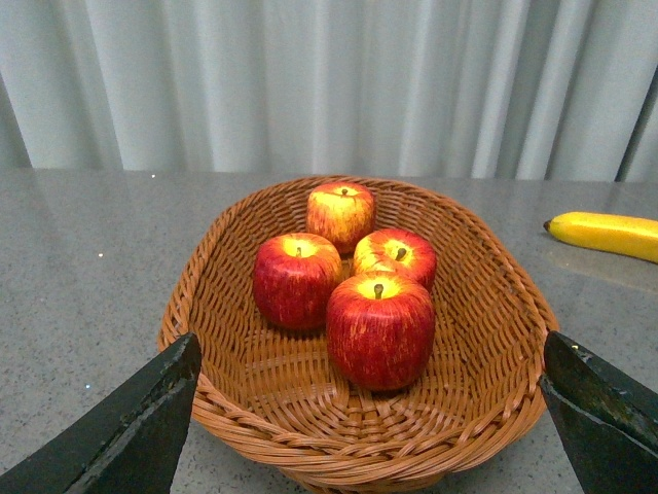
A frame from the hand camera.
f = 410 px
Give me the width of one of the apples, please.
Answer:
6 centimeters.
